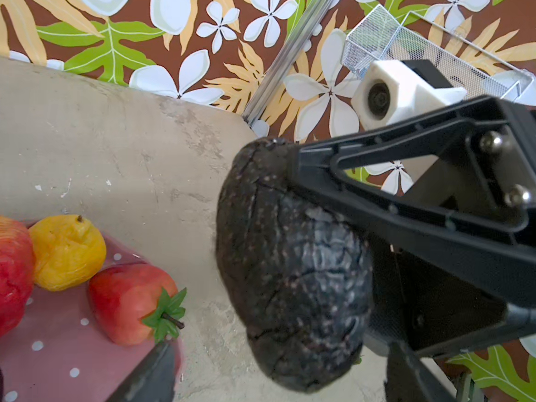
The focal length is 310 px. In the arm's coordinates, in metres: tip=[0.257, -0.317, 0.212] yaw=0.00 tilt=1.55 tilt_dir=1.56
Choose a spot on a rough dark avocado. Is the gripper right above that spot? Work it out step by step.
Rough dark avocado: at (291, 266)
Going straight down, the gripper lands at: (281, 360)
Error right in the image ≈ -0.015 m, after correcting for the viewing angle (in raw pixels, the point is right of the landing spot)
Error up in the image ≈ 0.005 m
Image right, in the arm's axes = (cos(yaw), sin(yaw)) = (cos(0.00), sin(0.00)) = (1.000, 0.000)
Image up, in the arm's axes = (-sin(yaw), cos(yaw)) = (0.000, 1.000)
Move = error right · image right + error up · image up = -0.015 · (1.000, 0.000) + 0.005 · (0.000, 1.000) = (-0.015, 0.005) m
New position = tip + move = (0.257, -0.317) + (-0.015, 0.005) = (0.242, -0.312) m
Distance to move = √((-0.015)² + 0.005²) = 0.016 m
Lined up (within 0.02 m)? 0.016 < 0.02, so yes
